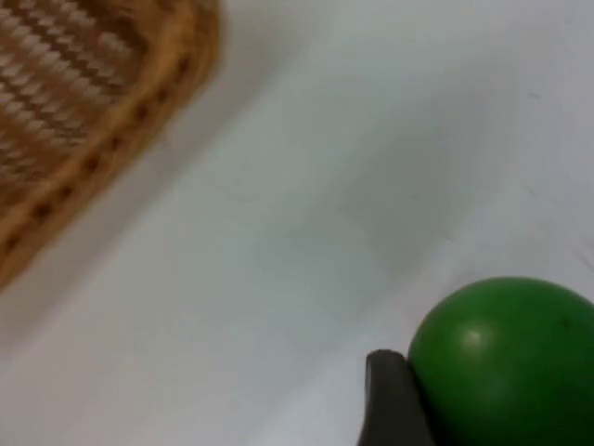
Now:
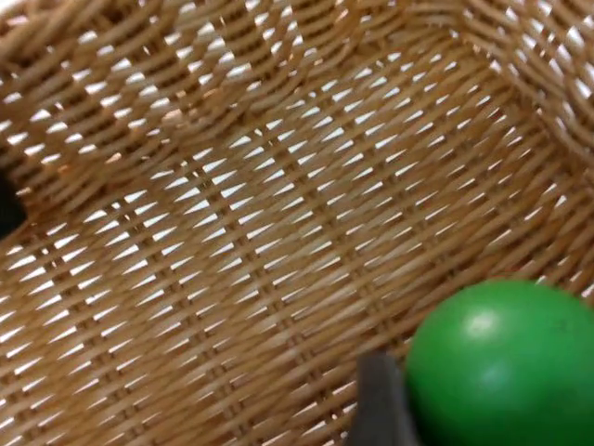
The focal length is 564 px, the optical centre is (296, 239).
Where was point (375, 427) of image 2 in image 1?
on the gripper
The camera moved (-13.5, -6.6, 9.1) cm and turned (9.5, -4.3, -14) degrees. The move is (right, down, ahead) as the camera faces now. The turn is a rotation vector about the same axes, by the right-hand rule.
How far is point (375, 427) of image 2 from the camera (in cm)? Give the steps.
In image 1: it moves with the camera, so can't triangulate
Depth by eye ≈ 8.7 cm
